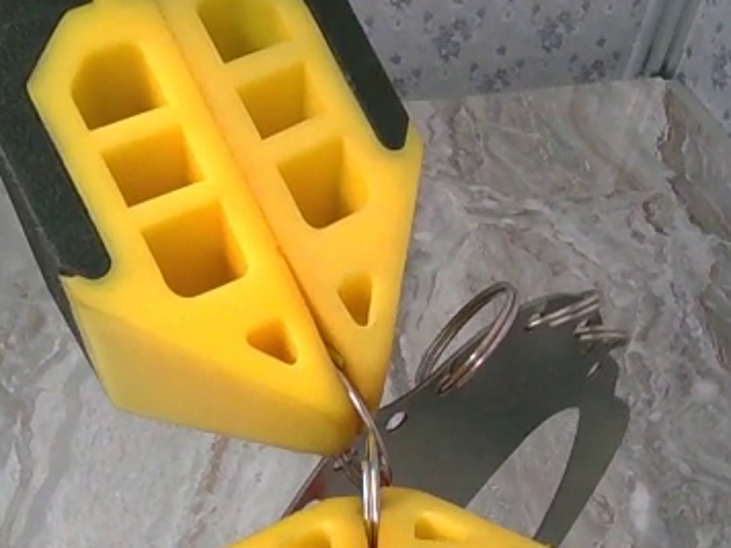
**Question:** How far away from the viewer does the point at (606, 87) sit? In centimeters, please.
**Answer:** The point at (606, 87) sits about 82.0 cm away.

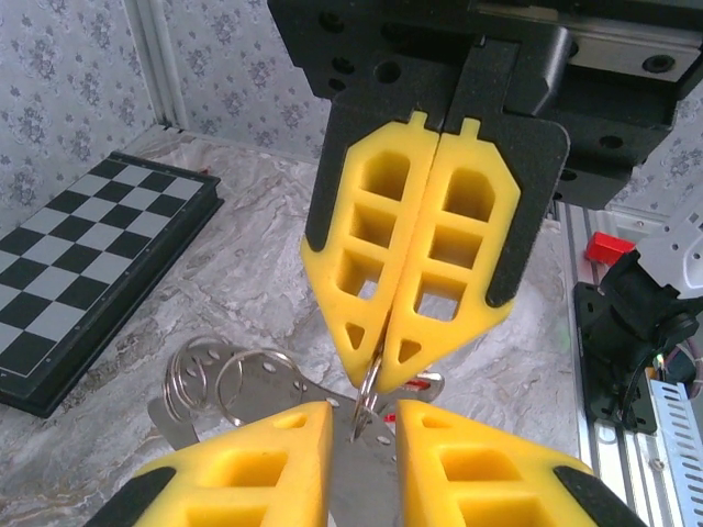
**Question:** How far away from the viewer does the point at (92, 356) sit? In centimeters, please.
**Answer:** The point at (92, 356) sits about 45.3 cm away.

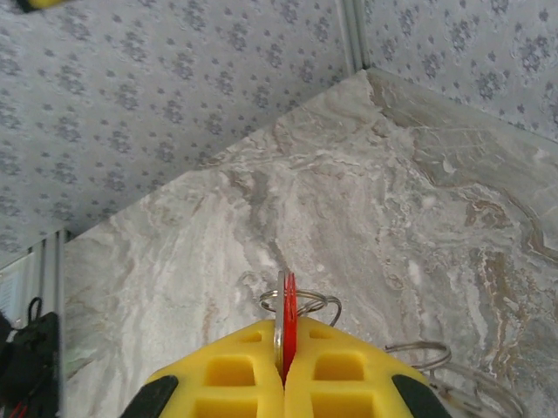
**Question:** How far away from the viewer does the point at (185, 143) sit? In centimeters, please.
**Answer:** The point at (185, 143) sits about 70.5 cm away.

